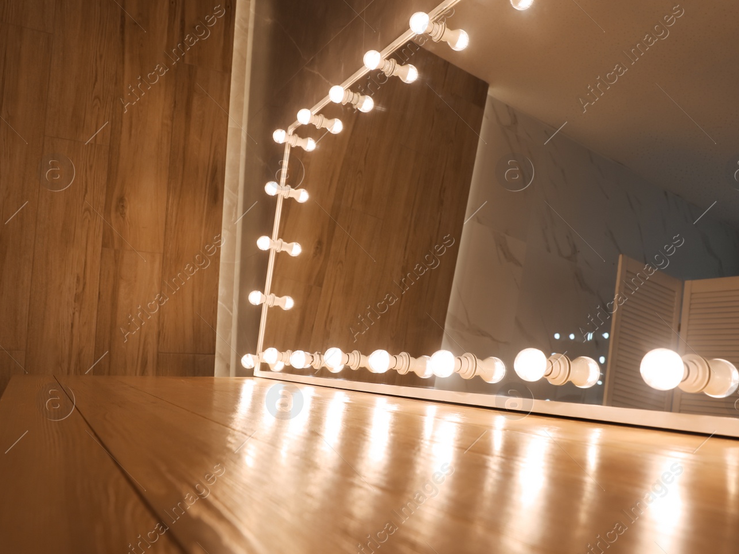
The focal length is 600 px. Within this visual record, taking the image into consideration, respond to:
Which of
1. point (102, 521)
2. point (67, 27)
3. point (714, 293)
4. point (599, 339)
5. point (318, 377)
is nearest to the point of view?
point (102, 521)

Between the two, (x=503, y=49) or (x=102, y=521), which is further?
(x=503, y=49)

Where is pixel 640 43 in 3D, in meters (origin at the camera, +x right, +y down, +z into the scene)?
(0.37, -0.32, 0.80)

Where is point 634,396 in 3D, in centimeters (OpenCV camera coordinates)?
(33, 15, 72)

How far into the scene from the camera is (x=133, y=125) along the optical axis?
2.31m

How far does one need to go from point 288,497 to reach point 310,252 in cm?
177

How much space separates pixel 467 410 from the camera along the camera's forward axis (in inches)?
34.7

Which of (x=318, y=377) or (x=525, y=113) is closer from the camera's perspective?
(x=525, y=113)

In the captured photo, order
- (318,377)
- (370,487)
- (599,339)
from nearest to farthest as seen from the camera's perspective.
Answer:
(370,487) → (599,339) → (318,377)

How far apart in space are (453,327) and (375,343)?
35cm

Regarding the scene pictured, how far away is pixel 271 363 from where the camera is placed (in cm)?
209

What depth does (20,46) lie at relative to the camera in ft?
7.03

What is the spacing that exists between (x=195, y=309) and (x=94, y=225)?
478mm

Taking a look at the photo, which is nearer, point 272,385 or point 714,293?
point 714,293

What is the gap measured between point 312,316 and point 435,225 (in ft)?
2.37

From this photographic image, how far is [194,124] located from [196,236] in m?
0.44

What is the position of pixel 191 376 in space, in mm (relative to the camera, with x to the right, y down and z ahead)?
(-665, 373, 2279)

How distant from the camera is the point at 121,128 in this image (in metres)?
2.29

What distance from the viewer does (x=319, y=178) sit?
206 cm

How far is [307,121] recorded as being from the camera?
2.03 m

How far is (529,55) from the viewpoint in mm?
1020

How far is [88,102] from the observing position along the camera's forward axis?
2236 mm

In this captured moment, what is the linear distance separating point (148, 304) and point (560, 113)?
1.83 meters
